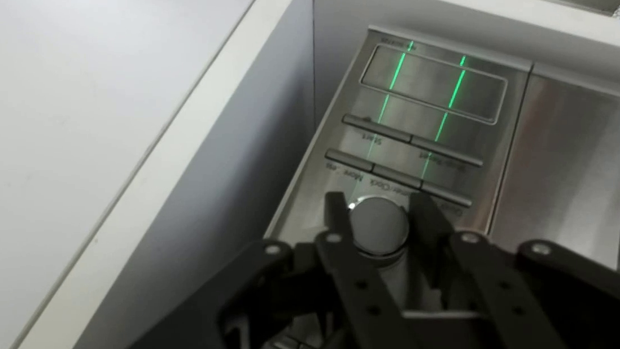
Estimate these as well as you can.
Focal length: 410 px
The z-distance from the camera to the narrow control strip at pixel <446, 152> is 200 millimetres.
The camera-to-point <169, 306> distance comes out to 213 millimetres.
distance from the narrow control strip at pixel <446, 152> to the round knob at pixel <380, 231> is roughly 59 millimetres
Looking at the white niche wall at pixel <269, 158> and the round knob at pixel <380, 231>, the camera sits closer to the round knob.
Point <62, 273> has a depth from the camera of 165 millimetres.
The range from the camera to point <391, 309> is 89 millimetres.
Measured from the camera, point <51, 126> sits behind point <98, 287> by 36 millimetres.
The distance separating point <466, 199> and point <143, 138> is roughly 152 millimetres.
